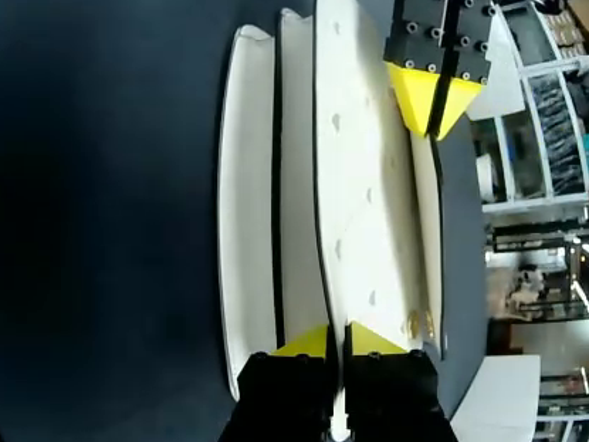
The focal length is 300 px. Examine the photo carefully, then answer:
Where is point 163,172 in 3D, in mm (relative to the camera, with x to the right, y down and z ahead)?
(-55, -19, 116)

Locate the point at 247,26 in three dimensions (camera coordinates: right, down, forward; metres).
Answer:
(-0.031, -0.111, 0.146)

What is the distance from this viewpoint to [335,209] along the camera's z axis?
10.9 cm

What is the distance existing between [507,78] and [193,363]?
23.05 inches

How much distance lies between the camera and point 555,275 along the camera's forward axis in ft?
8.77

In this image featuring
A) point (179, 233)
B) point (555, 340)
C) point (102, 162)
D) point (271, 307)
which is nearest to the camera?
point (102, 162)

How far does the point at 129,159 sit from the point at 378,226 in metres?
0.11

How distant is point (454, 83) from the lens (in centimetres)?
12.6

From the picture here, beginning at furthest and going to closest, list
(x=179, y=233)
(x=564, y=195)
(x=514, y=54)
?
(x=514, y=54), (x=564, y=195), (x=179, y=233)

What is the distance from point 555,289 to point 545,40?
2974mm

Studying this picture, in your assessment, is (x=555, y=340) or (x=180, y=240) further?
(x=555, y=340)

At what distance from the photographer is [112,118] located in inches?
3.91

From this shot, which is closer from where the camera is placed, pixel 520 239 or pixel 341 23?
pixel 341 23

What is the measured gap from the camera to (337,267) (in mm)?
106

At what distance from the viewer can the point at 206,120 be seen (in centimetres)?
13.2

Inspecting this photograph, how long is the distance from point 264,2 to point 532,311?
430.0cm

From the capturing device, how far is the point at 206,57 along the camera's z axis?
13.1cm

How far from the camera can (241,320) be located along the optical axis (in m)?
0.13

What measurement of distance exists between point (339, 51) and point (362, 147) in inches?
1.79

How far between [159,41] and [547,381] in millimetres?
3324

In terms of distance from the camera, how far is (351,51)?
127 millimetres

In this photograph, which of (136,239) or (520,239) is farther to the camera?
(520,239)

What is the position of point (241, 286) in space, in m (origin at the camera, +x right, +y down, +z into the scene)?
(-0.025, 0.030, 0.135)
